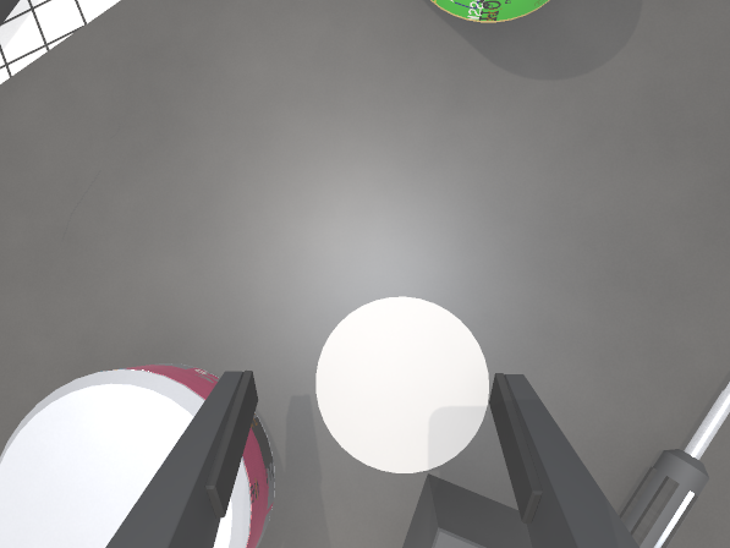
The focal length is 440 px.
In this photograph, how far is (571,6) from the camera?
177mm

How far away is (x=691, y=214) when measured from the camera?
6.42 inches

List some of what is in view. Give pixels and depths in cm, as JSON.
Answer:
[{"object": "can", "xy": [108, 466], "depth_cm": 13.3}, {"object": "cylinder", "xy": [402, 384], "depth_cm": 12.5}, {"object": "screwdriver", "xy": [676, 481], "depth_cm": 14.0}]

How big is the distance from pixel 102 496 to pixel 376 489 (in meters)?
0.09

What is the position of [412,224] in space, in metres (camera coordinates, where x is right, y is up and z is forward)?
(0.018, 0.019, 0.171)

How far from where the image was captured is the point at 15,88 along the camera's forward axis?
192 mm

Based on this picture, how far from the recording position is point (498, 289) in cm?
16.5

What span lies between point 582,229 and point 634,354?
0.05 m

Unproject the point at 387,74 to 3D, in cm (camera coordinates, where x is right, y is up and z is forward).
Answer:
(0.9, 8.1, 17.9)

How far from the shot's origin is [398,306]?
0.419ft

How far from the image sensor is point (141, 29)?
0.19 metres

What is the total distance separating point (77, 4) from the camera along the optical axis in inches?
7.71

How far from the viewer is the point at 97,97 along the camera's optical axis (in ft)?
0.62

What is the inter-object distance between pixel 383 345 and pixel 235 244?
0.08 metres

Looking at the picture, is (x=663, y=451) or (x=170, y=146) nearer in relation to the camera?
(x=663, y=451)

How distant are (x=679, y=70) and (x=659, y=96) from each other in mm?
13

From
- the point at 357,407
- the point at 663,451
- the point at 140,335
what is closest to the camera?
the point at 357,407
